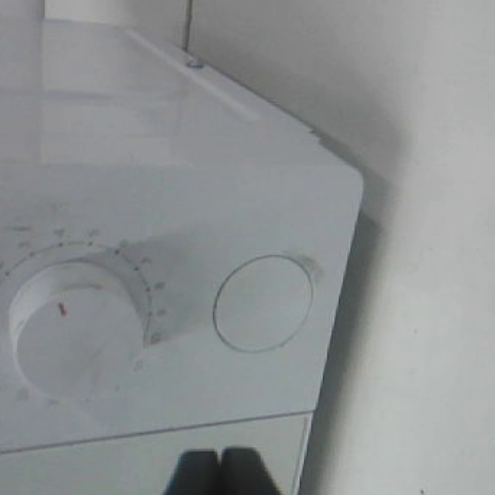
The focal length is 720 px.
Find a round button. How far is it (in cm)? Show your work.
Location: (264, 303)
Opposite edges: (224, 343), (300, 267)
Size in the image = √((300 - 224)² + (343 - 267)²) = 107 px
True size ≈ 3.5 cm
Distance = focal length · true size / size in the image = 720 · 3.5 / 107 = 23.6 cm
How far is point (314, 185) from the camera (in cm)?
22.3
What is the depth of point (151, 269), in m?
0.22
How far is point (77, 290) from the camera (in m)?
0.20
